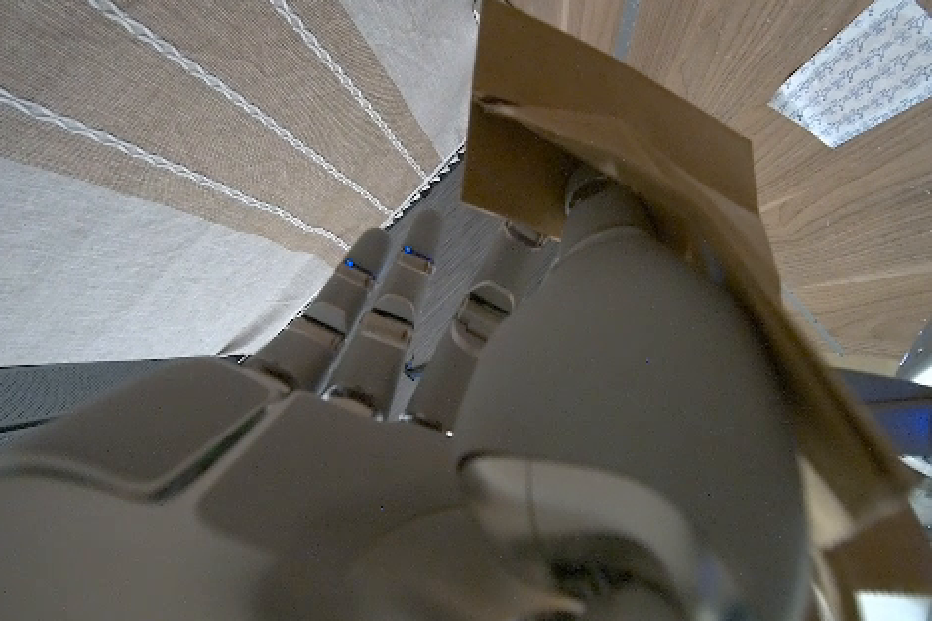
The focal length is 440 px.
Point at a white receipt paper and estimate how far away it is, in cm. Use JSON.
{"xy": [873, 66], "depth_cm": 29.0}
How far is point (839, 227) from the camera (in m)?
0.422
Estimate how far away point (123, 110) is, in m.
0.436
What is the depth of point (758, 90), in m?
0.390
